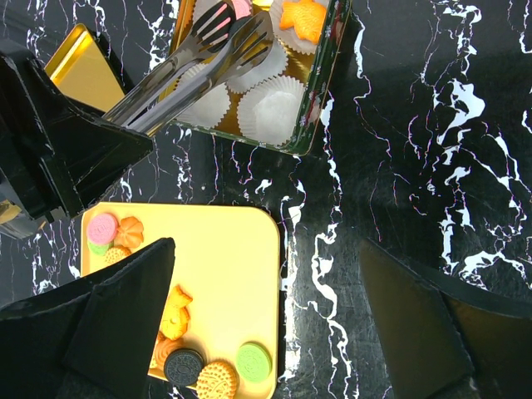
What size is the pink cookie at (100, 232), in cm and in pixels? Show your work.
Real size: about 4.4 cm
Endpoints: (98, 244), (106, 213)
Apparent size = sqrt((106 - 98)^2 + (244 - 213)^2) = 32 px
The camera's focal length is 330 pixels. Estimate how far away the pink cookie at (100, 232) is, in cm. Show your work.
Depth = focal length * real size / apparent size = 330 * 4.4 / 32 = 45.4 cm
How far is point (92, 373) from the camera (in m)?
0.08
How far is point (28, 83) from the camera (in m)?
0.15
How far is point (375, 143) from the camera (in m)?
0.32
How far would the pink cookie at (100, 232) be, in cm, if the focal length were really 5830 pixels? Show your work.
Depth = focal length * real size / apparent size = 5830 * 4.4 / 32 = 801.6 cm
